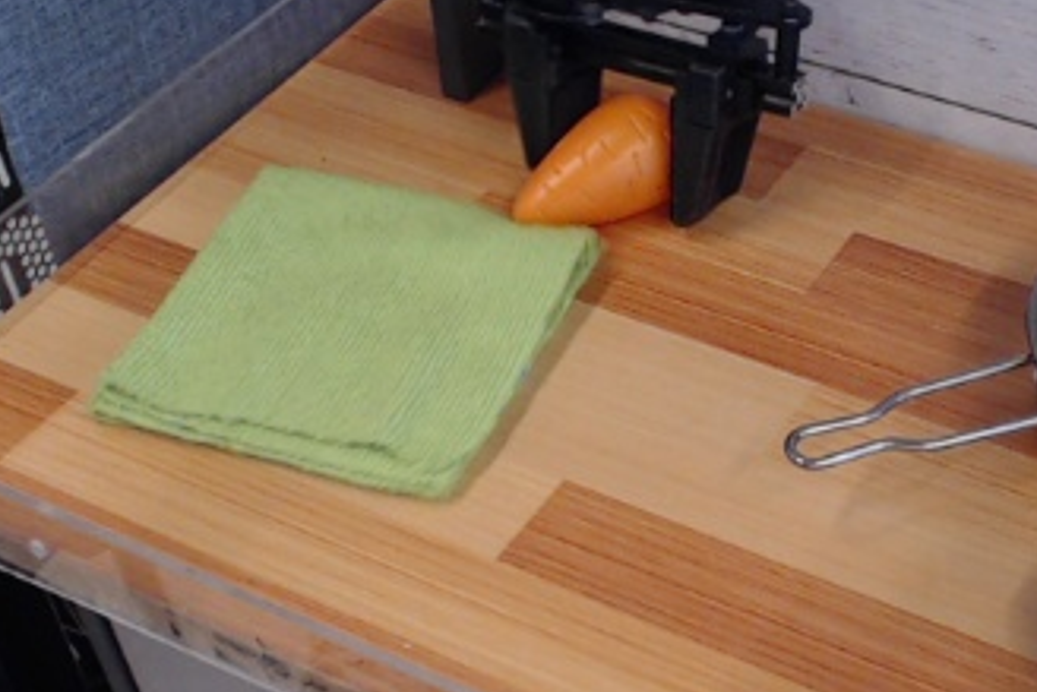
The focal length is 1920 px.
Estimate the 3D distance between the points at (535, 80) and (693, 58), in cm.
4.9
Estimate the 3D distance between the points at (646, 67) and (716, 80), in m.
0.03
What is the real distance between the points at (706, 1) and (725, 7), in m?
0.006
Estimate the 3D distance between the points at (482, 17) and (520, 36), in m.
0.02
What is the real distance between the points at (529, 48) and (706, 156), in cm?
6.0
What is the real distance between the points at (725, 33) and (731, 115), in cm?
2.2
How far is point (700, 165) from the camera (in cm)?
53.1
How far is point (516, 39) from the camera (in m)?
0.54
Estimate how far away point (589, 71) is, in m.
0.56
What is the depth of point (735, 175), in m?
0.56
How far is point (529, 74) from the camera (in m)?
0.54
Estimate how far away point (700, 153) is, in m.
0.53
